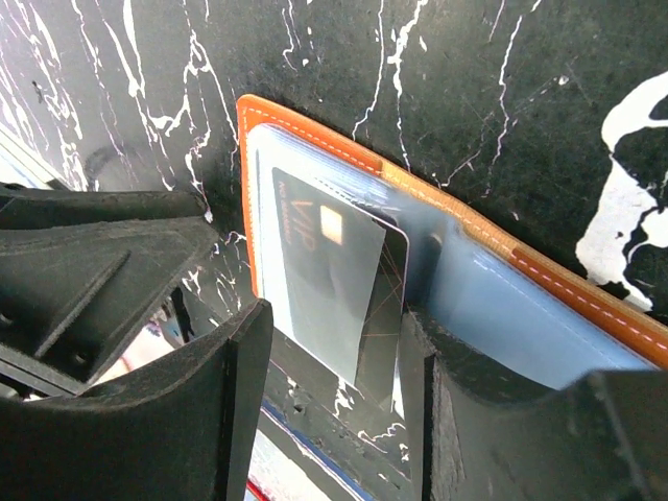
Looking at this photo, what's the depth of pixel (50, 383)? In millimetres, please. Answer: ~173mm
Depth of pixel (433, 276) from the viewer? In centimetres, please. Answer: ~12.1cm
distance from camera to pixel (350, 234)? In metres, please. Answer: ~0.130m
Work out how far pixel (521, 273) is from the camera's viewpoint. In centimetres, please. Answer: ~10.6cm
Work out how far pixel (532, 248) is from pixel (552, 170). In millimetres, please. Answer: ~20mm
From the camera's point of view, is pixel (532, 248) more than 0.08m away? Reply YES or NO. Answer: YES
